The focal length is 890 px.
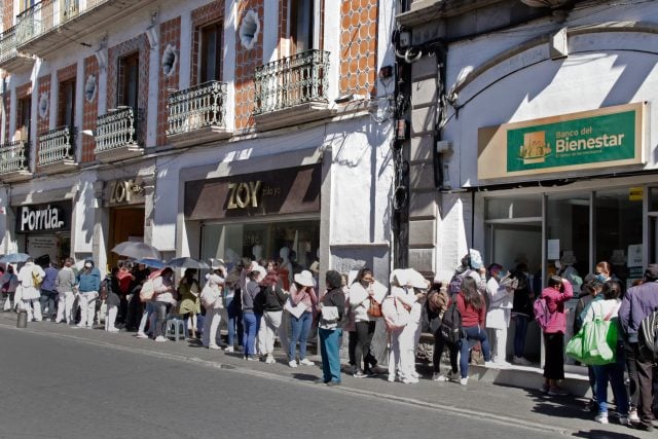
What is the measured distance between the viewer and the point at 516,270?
13445 mm

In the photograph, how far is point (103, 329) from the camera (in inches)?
802

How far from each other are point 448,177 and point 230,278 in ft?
15.4

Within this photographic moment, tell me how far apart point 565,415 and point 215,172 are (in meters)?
11.0

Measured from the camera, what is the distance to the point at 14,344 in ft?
51.5

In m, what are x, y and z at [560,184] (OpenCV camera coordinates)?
(3.31, -0.50, 12.76)

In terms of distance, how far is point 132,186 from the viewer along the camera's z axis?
22312 millimetres

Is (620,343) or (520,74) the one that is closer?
(620,343)

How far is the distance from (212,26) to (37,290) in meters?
7.93

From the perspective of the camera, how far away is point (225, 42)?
1928 centimetres

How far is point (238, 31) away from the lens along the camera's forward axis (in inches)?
745

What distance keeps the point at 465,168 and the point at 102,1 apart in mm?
12524

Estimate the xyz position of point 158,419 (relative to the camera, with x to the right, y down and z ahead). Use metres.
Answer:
(-1.71, 2.01, 8.95)

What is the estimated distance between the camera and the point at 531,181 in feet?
42.5

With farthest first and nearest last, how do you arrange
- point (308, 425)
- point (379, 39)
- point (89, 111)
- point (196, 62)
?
point (89, 111), point (196, 62), point (379, 39), point (308, 425)

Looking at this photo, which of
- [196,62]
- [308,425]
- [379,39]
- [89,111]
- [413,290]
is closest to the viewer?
[308,425]

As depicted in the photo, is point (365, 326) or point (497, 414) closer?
point (497, 414)

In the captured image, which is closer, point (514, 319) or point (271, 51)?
point (514, 319)

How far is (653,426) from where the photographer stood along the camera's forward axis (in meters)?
9.59

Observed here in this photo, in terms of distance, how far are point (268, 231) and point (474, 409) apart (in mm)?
8893

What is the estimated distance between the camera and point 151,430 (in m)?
8.38

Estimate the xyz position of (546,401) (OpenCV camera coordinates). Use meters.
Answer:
(2.74, 2.29, 11.25)

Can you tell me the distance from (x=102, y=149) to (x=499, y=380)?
13.7 meters
